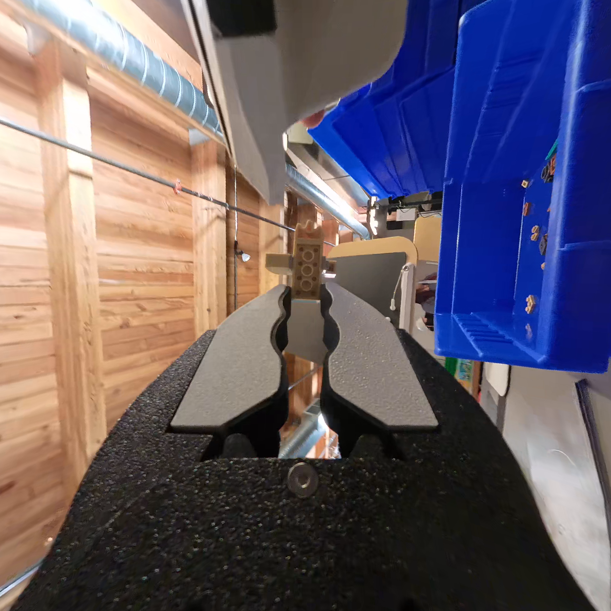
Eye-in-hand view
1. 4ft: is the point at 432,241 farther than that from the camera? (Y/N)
Y
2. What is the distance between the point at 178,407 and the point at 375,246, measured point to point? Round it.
About 2ft
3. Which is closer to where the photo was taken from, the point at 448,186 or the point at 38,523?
The point at 448,186
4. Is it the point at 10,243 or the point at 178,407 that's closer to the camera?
The point at 178,407
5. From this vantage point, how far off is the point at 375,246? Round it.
About 2ft
